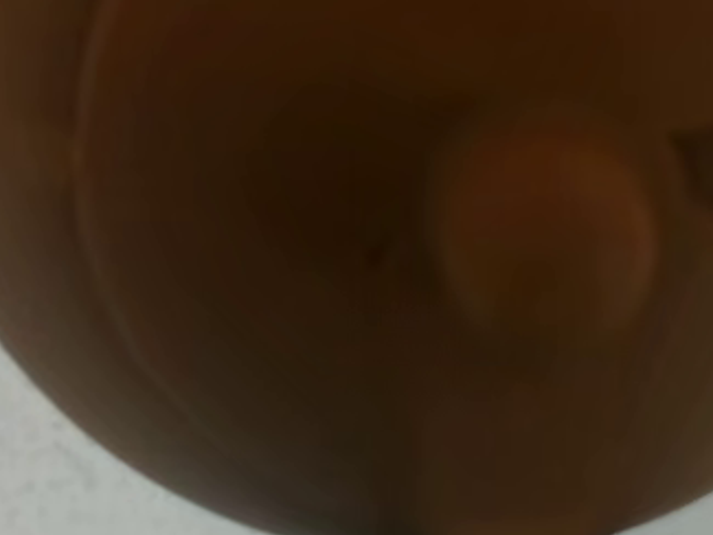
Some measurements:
Operator: Tell me the distance from the viewpoint to point x=246, y=104. Report lengths in centimetres.
Robot: 8.9 cm.
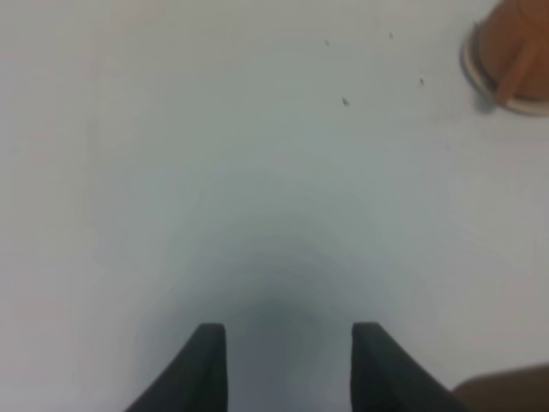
Operator: Tell me the distance from the viewpoint to point x=198, y=35. Report lengths in centimetres.
Robot: 30.7 cm.
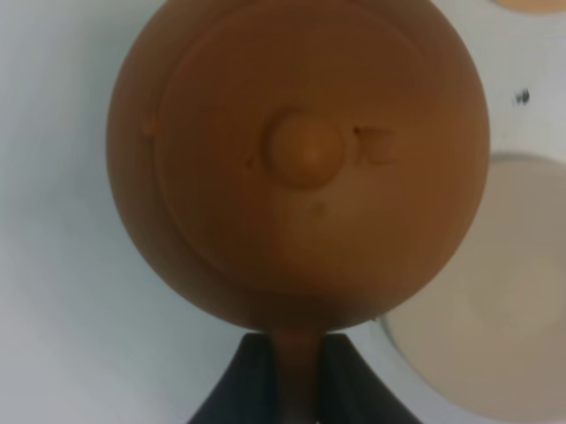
Operator: Tell me the distance from the viewpoint to point x=21, y=263. Report lengths in centimetres.
Robot: 27.5 cm.
